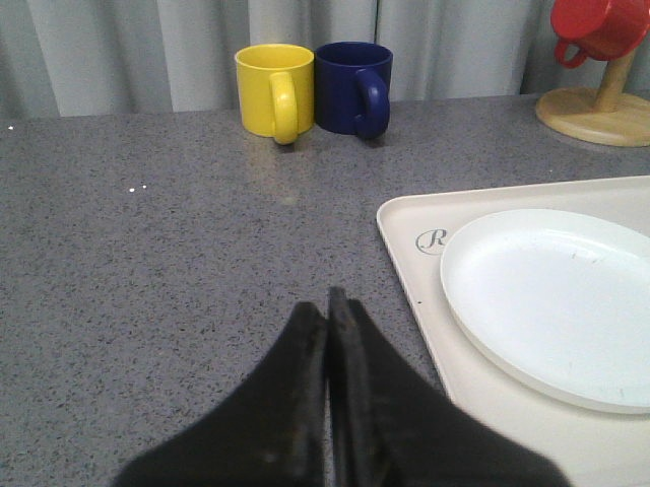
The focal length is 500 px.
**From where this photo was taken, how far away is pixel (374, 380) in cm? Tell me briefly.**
Around 8.0 cm.

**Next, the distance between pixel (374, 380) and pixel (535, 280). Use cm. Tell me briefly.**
Somewhere around 32.8 cm.

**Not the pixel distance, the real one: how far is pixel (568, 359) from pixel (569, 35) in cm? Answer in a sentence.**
I'd say 34.3 cm.

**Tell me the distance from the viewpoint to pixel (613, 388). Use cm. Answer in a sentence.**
The camera is 29.5 cm from pixel (613, 388).

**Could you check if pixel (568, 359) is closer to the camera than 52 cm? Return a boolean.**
True

